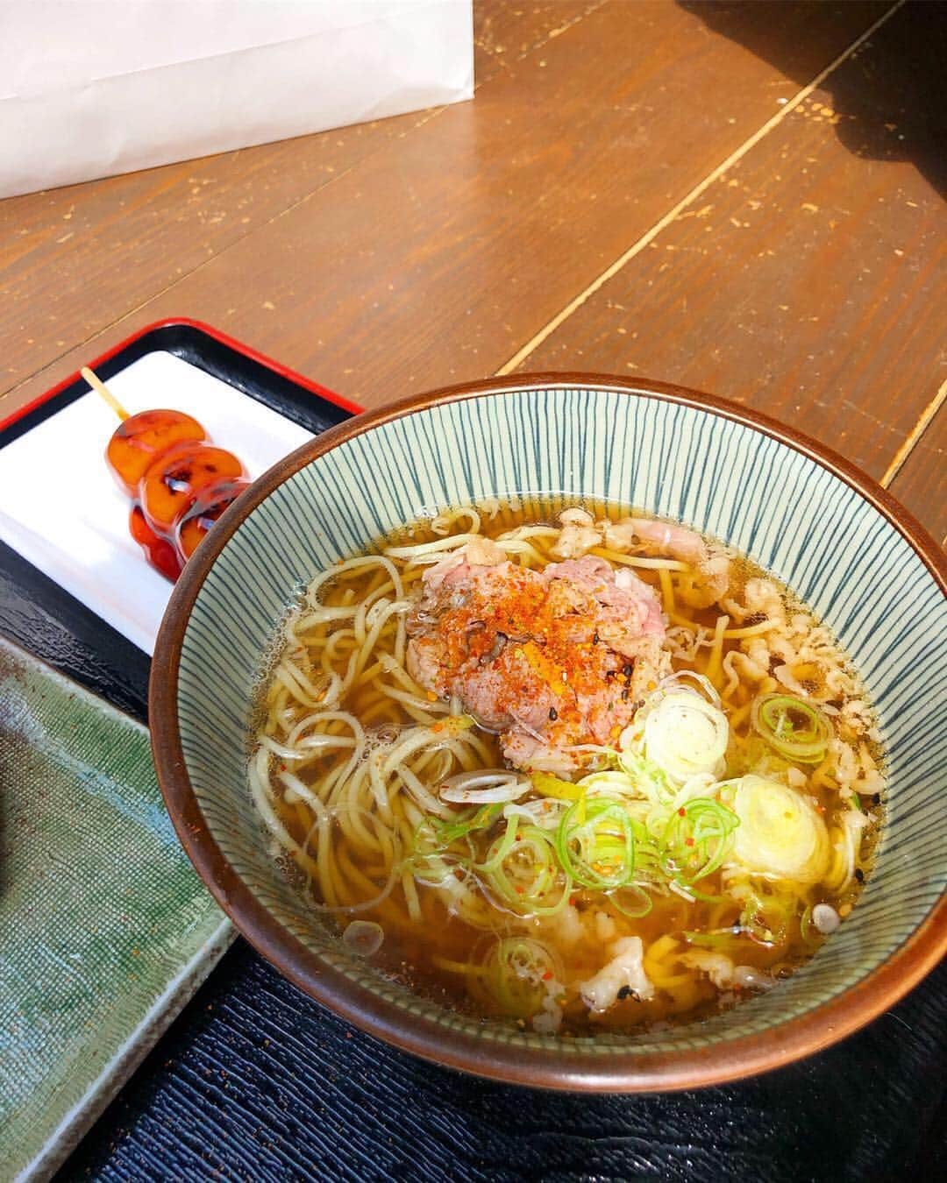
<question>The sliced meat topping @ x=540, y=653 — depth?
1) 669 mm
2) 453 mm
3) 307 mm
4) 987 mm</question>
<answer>3</answer>
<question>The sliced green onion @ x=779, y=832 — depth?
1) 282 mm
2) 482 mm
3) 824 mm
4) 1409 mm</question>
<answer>1</answer>
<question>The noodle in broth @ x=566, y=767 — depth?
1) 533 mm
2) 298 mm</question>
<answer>2</answer>
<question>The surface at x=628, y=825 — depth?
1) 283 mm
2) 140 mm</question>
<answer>1</answer>
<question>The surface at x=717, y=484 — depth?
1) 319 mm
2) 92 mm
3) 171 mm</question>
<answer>1</answer>
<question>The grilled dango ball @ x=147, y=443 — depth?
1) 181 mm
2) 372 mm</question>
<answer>2</answer>
